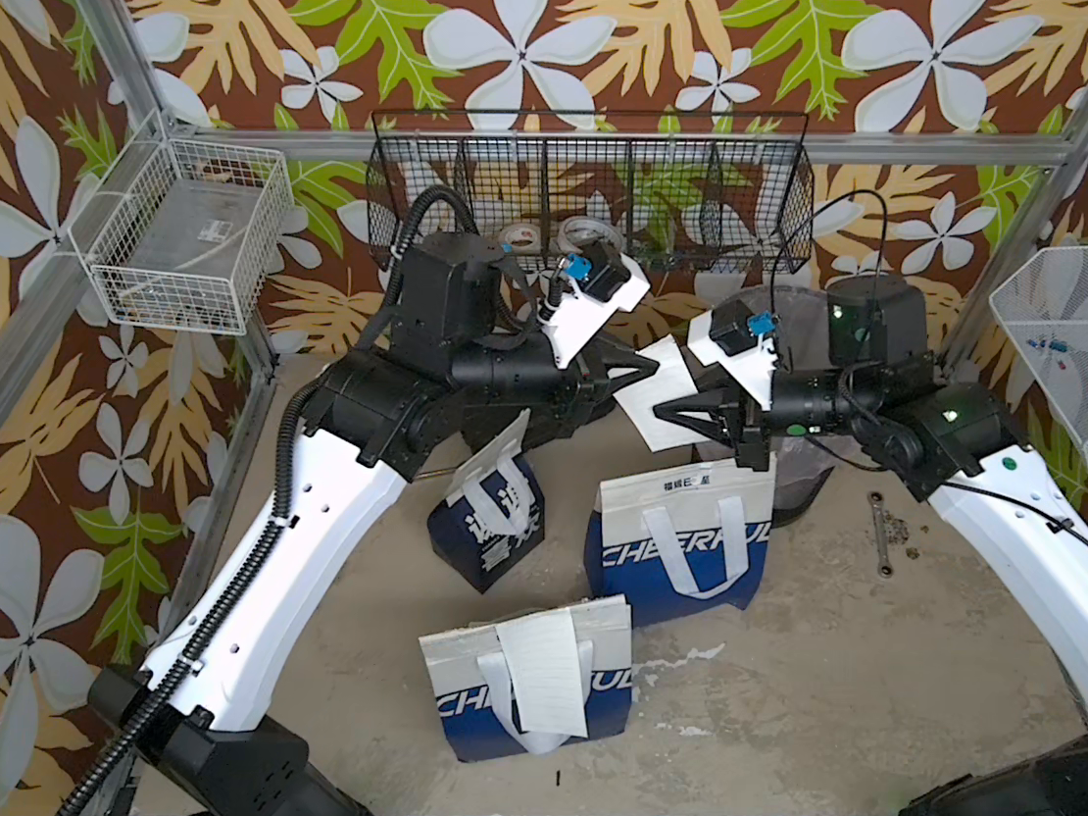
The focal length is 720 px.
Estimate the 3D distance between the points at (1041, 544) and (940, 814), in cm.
32.7
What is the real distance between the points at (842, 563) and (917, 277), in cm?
48.8
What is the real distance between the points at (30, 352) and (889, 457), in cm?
77.2
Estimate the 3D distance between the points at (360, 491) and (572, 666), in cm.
32.5
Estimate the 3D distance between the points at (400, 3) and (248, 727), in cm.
77.9
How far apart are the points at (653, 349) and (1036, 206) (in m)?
0.77
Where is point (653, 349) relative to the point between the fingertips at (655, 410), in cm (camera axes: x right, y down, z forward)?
-0.8, -4.9, -5.6
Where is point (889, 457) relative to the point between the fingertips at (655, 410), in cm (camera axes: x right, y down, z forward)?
15.3, 3.8, -13.8
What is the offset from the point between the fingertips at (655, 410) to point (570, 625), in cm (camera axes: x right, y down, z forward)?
-7.7, 20.0, 1.3
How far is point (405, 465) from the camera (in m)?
0.47
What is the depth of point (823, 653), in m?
0.92
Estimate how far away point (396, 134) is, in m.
0.94
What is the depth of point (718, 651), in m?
0.92
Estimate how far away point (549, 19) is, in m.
0.84
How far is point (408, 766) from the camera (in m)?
0.83
